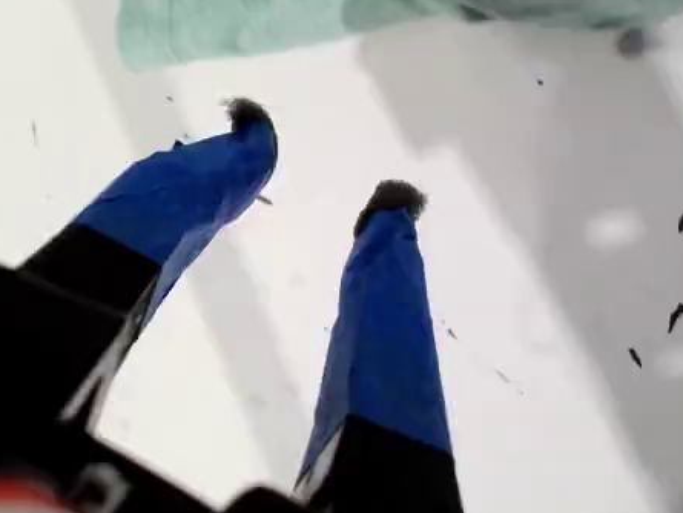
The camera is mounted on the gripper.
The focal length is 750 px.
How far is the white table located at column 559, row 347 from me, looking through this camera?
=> Roughly 20.1 cm
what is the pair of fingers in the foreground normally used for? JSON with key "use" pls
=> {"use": "gripping and picking up objects"}
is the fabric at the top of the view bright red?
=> No, it's pale mint green.
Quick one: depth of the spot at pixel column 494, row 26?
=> Roughly 17.0 cm
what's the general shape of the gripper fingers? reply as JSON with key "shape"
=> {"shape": "long and tapered"}
